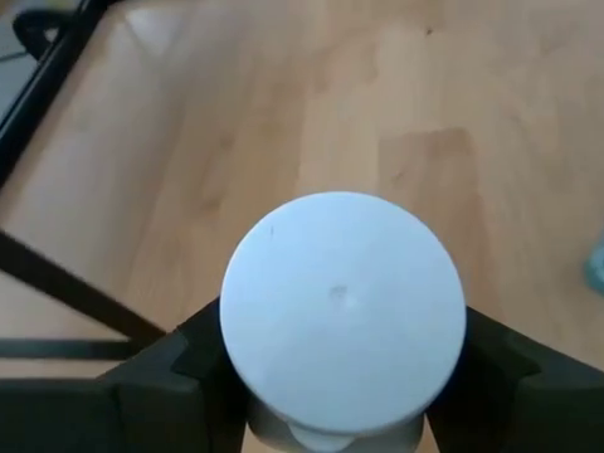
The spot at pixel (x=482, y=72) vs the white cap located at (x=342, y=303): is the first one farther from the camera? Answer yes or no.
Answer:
Yes
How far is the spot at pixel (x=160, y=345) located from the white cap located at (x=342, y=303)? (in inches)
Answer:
Around 1.3in.
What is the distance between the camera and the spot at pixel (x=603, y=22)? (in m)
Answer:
The depth is 0.240m.
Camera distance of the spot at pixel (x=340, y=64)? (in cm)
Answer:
Around 28.7cm.
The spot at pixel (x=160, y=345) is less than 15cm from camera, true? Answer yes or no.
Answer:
Yes
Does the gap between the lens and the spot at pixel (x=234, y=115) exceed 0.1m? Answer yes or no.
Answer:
Yes
